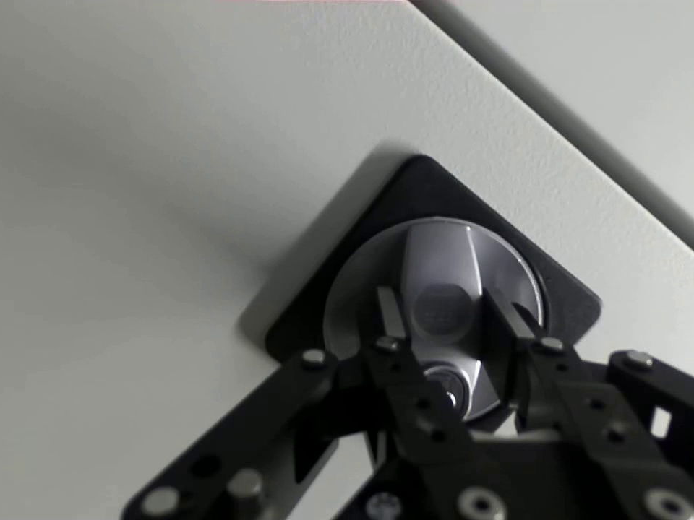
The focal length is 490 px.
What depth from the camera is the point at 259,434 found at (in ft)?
0.306

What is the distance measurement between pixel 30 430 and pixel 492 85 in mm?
199

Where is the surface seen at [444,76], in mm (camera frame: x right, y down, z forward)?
(31, -58, 156)

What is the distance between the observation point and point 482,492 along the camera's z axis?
0.237 ft

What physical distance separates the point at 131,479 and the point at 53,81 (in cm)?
14.0

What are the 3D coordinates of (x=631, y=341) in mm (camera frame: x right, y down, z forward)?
(99, 29, 174)

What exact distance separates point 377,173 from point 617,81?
81mm

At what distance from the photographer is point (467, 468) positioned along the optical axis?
7.8 cm

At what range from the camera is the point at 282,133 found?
15.9 cm

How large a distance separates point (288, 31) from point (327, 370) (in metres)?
0.104

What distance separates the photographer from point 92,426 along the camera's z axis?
0.177m

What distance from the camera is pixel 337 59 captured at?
0.508 feet

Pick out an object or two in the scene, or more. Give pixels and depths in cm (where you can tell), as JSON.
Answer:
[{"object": "black square plate", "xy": [421, 188], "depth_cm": 16.0}, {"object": "round metal lock", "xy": [455, 378]}, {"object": "silver bar-shaped metal handle", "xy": [442, 253], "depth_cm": 15.8}]

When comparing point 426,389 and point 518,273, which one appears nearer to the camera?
point 426,389

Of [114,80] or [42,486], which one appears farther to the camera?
[42,486]

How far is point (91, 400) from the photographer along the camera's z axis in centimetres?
17.5

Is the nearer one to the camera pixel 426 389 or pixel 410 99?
pixel 426 389

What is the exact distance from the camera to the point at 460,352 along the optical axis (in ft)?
0.526
